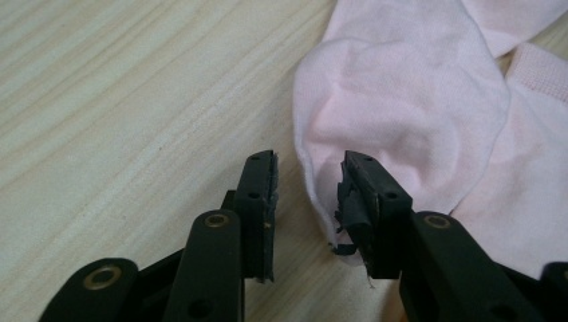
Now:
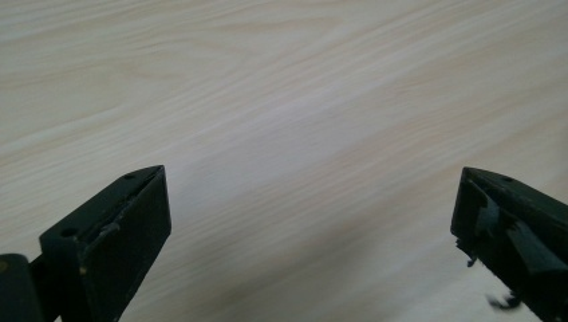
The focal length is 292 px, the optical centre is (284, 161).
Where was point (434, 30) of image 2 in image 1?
[168, 191]
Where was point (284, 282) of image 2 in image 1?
out of view
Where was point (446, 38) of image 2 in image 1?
[189, 201]
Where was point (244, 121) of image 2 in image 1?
out of view
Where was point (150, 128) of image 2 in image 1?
out of view
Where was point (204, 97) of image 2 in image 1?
out of view
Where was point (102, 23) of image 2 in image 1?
out of view
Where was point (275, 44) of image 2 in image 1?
out of view
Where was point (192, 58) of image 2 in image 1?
out of view
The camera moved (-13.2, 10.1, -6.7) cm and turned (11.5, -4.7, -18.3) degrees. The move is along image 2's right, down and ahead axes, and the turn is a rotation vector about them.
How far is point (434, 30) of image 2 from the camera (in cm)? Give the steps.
In image 1: (168, 191)
Lens distortion: small
Without the rotation = (168, 191) rotated by (-11.5, 4.7, 18.3) degrees = (179, 215)
Disparity in x = 179 - 434 = -255 px
Pixels from centre = 179 - 284 = -105 px
Depth = (focal length · move right - pixels from centre · move ahead) / disparity = (292 · (-13.2) - (-105) · (-6.7)) / (-255) = (-3854.4 - 703.5) / (-255) = -4557.9 / (-255) = 17.9 cm
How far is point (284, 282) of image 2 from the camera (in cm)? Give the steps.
In image 1: out of view, so can't triangulate
Depth ≈ 11.9 cm
